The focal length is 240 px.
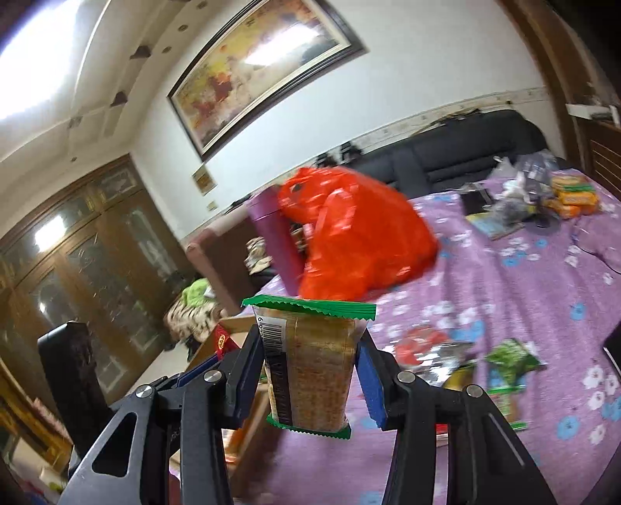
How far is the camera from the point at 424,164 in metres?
1.195

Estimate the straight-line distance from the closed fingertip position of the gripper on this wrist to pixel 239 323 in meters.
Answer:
0.361

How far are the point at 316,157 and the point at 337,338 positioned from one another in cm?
186.6

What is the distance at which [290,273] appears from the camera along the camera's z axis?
49.0 cm

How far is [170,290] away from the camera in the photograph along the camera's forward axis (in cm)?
298.0

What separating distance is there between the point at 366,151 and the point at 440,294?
1.531m

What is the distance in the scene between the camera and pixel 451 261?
1.099 feet

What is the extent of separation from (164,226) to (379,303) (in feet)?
11.455

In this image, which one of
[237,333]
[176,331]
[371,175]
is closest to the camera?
[237,333]

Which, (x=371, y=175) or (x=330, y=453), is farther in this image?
(x=371, y=175)

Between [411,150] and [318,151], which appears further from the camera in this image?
[318,151]

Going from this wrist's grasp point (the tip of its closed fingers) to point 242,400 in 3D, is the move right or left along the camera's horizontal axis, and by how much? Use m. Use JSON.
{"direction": "left", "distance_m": 0.022}

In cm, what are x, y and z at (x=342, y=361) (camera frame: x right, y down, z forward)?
(1.6, 4.2, 10.0)

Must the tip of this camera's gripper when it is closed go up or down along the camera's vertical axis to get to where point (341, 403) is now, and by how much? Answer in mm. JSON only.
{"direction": "down", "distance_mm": 36}

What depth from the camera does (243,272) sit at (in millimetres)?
1545

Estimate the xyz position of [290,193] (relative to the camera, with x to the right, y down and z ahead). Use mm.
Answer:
(-30, -136, 419)

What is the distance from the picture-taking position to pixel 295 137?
5.571ft

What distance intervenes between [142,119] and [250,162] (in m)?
1.976

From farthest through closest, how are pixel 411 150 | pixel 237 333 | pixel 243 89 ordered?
pixel 243 89 → pixel 411 150 → pixel 237 333

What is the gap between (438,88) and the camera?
1.033m

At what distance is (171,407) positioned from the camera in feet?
0.198

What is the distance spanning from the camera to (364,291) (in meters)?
0.376

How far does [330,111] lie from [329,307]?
179.5 cm

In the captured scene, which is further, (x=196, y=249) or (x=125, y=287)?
(x=125, y=287)

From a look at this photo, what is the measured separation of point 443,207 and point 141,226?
346.9 centimetres

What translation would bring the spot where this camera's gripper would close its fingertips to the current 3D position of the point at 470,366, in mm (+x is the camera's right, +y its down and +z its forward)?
(162, 61, 52)

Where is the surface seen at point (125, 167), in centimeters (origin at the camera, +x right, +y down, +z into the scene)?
(-265.6, -147.9, 251.0)
